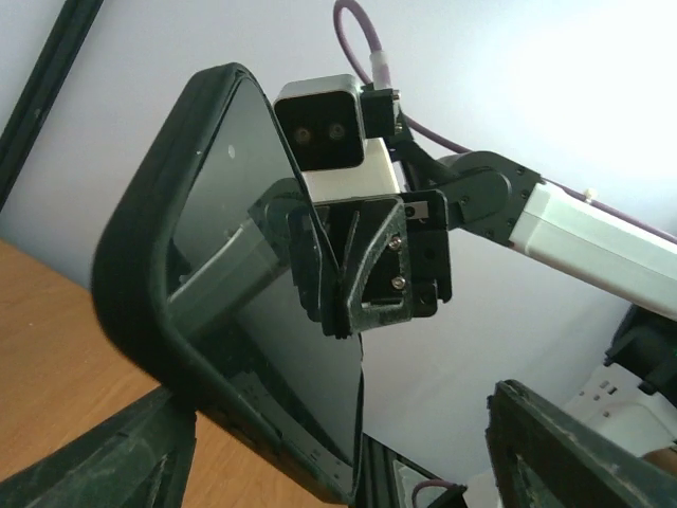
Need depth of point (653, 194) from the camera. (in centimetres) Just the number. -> 60.5
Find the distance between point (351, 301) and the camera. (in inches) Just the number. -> 6.5
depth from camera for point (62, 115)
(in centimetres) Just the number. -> 64.7
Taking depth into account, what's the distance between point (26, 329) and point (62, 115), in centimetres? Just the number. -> 35.2
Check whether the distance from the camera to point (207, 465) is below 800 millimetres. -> yes
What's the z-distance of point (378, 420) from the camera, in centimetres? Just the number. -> 70.8
